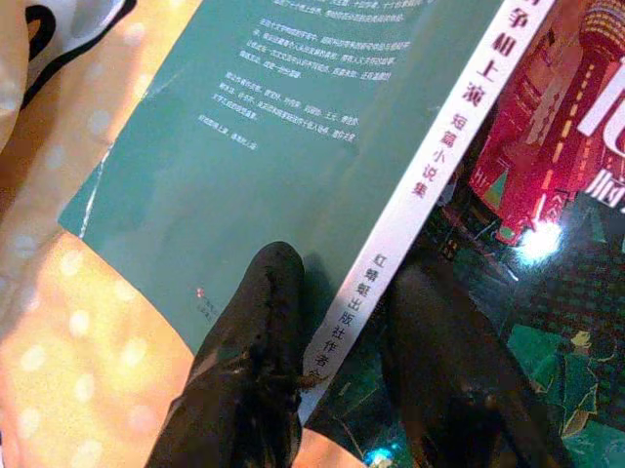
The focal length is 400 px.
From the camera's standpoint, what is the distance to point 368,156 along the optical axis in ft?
0.329

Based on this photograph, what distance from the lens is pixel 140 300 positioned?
0.150 meters

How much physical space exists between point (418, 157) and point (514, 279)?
0.056 meters

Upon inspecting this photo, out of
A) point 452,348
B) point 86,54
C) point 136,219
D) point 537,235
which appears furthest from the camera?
point 86,54

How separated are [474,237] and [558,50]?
0.058 metres

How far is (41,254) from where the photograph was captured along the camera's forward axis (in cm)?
16.8

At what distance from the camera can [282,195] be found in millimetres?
124

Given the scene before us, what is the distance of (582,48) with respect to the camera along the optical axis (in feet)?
0.368

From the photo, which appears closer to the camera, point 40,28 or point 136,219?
point 136,219

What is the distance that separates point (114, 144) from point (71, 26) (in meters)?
0.068

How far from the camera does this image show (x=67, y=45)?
18.9 centimetres

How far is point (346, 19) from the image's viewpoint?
0.420ft

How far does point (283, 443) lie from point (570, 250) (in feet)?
0.303

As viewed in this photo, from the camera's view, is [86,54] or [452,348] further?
[86,54]

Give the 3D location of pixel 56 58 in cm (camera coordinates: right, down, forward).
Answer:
(-12.2, -8.3, 19.0)

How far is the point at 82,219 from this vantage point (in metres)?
0.169

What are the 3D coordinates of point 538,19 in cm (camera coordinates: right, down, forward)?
(4.1, -3.8, 7.1)

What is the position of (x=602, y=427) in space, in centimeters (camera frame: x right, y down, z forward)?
(7.3, 4.9, 9.9)

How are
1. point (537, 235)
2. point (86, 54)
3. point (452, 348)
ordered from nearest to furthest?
point (452, 348), point (537, 235), point (86, 54)

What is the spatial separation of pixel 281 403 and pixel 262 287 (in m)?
0.021

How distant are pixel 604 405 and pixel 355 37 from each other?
123 mm

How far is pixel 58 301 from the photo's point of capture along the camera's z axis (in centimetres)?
16.1

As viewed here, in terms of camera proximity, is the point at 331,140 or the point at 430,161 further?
the point at 331,140
